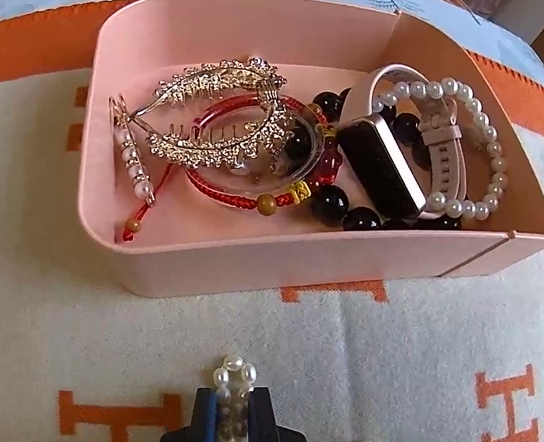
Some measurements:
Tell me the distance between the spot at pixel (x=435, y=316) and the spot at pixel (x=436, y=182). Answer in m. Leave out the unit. 0.061
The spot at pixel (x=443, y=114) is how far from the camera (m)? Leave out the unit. 0.157
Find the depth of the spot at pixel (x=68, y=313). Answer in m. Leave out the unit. 0.121
